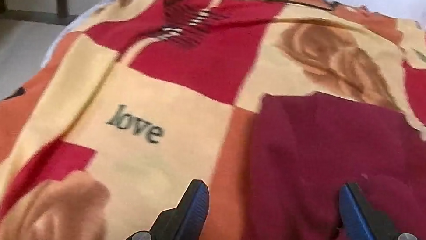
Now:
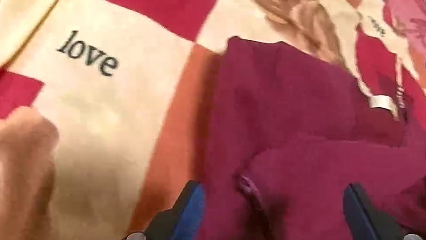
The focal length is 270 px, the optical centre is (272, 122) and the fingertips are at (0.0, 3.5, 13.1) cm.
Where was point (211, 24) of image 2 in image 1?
[250, 86]
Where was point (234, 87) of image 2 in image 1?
[270, 142]
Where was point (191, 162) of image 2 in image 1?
[237, 216]
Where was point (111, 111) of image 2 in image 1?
[159, 174]
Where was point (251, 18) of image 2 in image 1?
[289, 74]
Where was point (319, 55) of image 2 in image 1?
[363, 99]
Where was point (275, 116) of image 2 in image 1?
[316, 165]
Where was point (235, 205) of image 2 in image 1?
out of view
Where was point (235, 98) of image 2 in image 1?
[273, 153]
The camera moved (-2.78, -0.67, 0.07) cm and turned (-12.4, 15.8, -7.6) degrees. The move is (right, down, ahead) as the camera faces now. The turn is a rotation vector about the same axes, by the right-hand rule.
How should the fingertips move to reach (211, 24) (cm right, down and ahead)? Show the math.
Same point in image 1: (250, 86)
Lens distortion: too large to triangulate
Estimated depth ≈ 24.1 cm
Right of the camera ≈ -5.8 cm
Down from the camera ≈ -9.4 cm
Offset = (right, down, depth) − fingertips = (-5.8, -9.4, 24.1) − (0.0, 3.5, 13.1) = (-5.8, -12.9, 11.0) cm
Between the fingers? no
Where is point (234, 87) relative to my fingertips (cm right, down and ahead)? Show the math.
Same point in image 1: (270, 142)
Lens distortion: small
Corrected for the turn = (270, 142) rotated by (12.4, -15.8, 7.6) degrees = (194, 77)
Shift in x = 194 − 234 = -40 px
Pixels from centre = 194 − 272 = -78 px
Depth = (focal length × move right − pixels from centre × move ahead) / shift = (270 × (-2.78) − (-78) × 0.07) / (-40) = (-750.6 − (-5.46)) / (-40) = -745.14 / (-40) = 18.6 cm
Right of the camera = (x − centre x) × depth / focal length = (234 − 272) × 18.6 / 270 = -2.6 cm
Down from the camera = (y − centre y) × depth / focal length = (87 − 122) × 18.6 / 270 = -2.4 cm
Offset = (right, down, depth) − fingertips = (-2.6, -2.4, 18.6) − (0.0, 3.5, 13.1) = (-2.6, -5.9, 5.5) cm
Between the fingers? no
